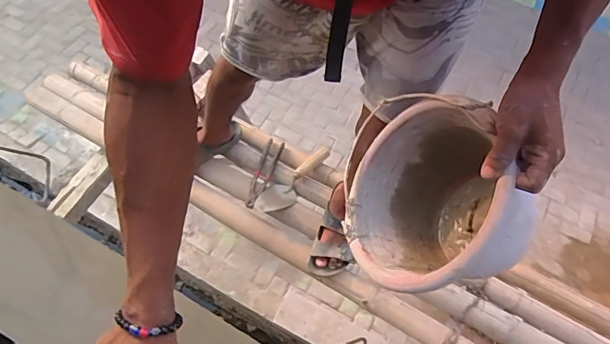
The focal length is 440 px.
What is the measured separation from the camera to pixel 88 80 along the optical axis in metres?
1.343

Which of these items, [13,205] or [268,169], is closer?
[13,205]

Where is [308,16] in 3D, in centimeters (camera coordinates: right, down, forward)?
(0.5, -23.3, 65.3)

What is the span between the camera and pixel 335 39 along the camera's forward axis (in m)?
0.568

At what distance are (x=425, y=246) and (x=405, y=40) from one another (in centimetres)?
30.1

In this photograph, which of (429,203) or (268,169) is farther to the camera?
(268,169)

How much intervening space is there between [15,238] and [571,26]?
0.711 meters

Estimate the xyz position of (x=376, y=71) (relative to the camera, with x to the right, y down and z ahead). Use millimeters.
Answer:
(109, -154, 673)

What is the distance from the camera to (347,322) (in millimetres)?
2368

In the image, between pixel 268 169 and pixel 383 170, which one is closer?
pixel 383 170

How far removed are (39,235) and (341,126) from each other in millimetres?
2452

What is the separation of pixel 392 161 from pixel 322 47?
0.715ft

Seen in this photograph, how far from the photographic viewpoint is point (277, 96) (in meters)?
2.946

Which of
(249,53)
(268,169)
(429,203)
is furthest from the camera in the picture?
(268,169)

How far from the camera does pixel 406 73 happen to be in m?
0.626

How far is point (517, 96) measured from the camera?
0.435m

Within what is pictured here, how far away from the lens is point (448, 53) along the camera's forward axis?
603 millimetres

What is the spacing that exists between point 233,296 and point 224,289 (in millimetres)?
68

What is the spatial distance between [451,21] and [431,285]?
0.337 m

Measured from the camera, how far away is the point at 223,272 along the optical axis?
2401 millimetres

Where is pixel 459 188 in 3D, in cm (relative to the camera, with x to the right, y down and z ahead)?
(23.8, 2.5, 67.3)

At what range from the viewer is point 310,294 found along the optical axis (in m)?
2.430

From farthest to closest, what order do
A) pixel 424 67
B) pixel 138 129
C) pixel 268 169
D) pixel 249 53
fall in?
pixel 268 169
pixel 249 53
pixel 424 67
pixel 138 129
